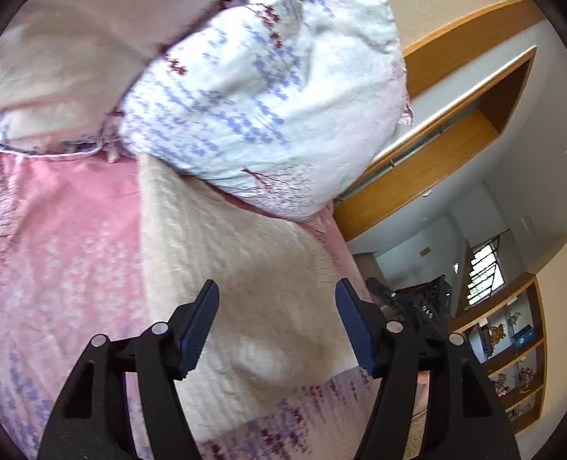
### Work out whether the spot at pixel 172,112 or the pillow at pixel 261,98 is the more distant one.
The pillow at pixel 261,98.

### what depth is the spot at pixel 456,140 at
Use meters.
1.230 m.

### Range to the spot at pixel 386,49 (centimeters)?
21.6 cm.

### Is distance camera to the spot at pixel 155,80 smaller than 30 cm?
Yes.

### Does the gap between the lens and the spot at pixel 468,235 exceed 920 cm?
No.

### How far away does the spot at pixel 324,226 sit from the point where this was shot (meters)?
0.564 m.

